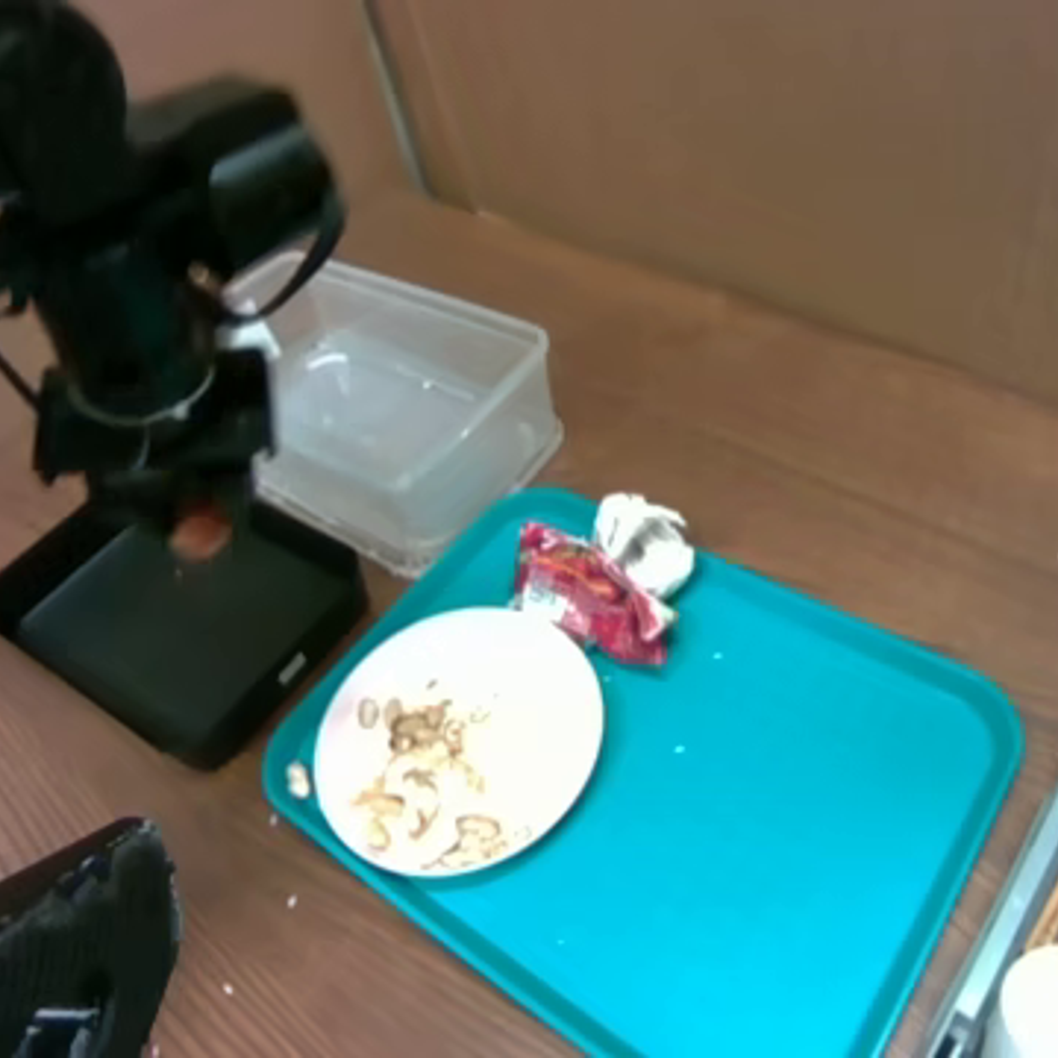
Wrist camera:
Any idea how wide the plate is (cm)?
19.0
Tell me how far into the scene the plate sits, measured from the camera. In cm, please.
62.3
